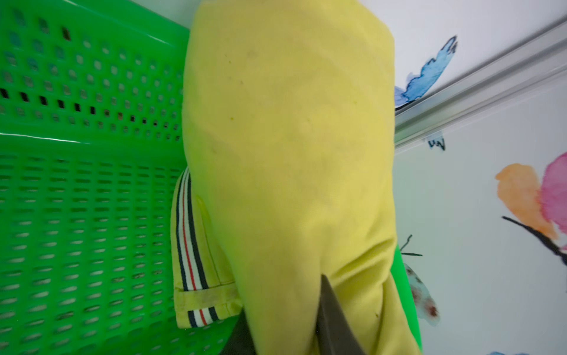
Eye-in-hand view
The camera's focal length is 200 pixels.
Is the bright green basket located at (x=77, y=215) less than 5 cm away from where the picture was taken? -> No
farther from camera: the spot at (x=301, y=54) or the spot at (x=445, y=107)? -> The spot at (x=445, y=107)
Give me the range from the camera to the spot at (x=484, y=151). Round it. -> Around 23 cm
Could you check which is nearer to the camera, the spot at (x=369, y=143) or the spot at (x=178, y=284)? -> The spot at (x=369, y=143)
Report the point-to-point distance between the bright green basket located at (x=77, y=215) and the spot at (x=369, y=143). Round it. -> Around 19 cm
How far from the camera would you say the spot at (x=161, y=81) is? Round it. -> Around 14 cm
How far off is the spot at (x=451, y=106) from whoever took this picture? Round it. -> Around 24 cm
